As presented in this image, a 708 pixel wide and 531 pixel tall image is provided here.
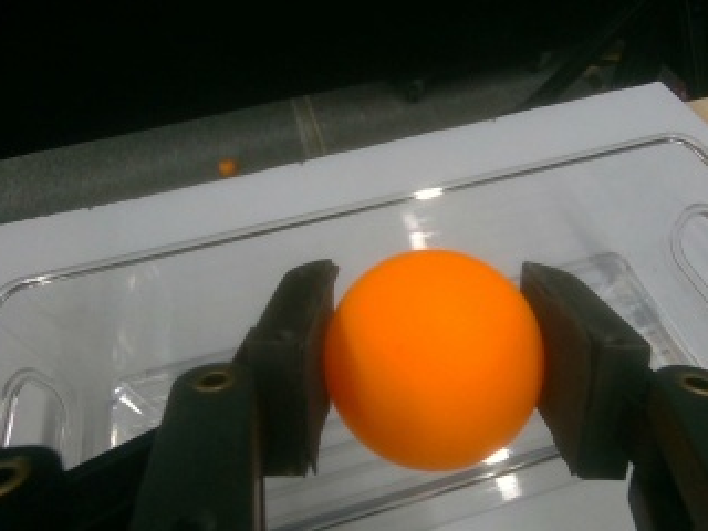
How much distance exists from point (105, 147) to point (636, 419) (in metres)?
1.459

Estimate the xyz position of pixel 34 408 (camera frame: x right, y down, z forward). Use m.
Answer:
(-0.107, 0.048, 0.166)

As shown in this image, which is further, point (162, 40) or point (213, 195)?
point (162, 40)

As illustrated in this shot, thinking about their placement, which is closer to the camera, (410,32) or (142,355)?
(142,355)

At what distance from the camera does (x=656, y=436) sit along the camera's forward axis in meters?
0.064

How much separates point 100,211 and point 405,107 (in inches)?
46.12

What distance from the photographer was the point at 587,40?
4.053 feet

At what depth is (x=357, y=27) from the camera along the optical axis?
3.754 ft

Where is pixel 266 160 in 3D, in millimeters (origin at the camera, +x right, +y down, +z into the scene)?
(-222, -270, 1251)

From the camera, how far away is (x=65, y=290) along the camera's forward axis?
17.1cm

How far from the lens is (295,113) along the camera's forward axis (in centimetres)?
134.1

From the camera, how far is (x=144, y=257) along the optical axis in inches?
6.53

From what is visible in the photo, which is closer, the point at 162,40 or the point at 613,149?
the point at 613,149

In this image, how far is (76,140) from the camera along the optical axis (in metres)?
1.215

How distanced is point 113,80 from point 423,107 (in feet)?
2.516

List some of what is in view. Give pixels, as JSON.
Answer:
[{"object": "small orange ball", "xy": [434, 357]}, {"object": "clear plastic tray", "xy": [622, 200]}]

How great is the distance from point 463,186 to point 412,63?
1.224 m

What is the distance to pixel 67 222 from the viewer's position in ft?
0.916
